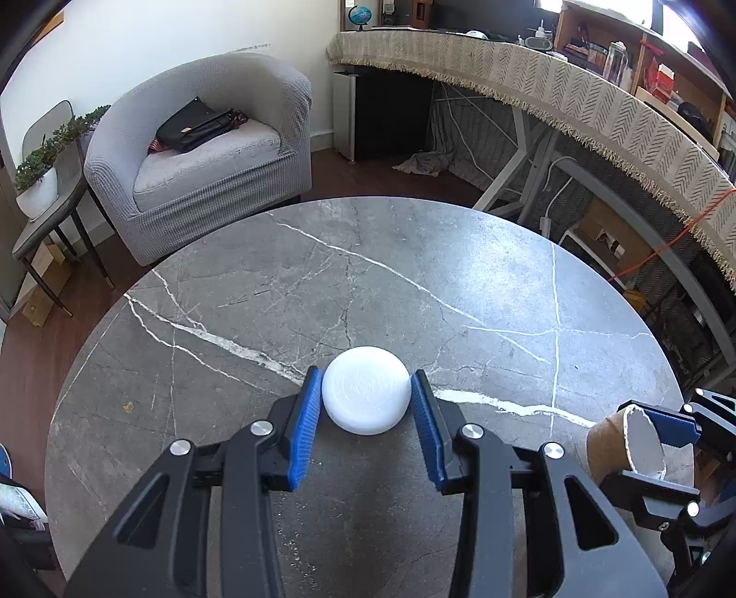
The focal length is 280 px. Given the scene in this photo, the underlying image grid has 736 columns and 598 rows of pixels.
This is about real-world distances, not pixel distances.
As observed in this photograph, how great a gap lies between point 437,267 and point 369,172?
1239mm

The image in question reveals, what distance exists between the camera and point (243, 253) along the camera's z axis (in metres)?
0.176

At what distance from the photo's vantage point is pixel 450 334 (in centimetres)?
14.6

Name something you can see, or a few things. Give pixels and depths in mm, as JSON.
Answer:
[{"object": "flat white round disc", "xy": [366, 396], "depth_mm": 113}, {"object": "round grey marble-look table", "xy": [460, 285], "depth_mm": 166}]

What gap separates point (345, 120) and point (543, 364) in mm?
1386

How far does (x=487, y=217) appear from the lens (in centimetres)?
21.1

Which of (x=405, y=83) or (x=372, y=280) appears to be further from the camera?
(x=405, y=83)

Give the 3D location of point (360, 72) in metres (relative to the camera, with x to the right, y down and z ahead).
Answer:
(-0.023, -1.028, 0.938)

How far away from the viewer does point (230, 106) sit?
2.577ft

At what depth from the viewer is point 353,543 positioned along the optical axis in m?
0.085

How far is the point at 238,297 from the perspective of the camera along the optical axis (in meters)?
0.155

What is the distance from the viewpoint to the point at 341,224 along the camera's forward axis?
19.6 cm

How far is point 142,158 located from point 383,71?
1062 mm

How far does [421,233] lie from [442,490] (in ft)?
0.540

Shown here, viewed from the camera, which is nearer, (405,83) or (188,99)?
(188,99)

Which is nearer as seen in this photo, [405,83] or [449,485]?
[449,485]

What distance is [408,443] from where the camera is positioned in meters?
0.112

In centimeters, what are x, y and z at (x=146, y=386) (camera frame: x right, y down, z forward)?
(-12.1, 4.5, 11.7)
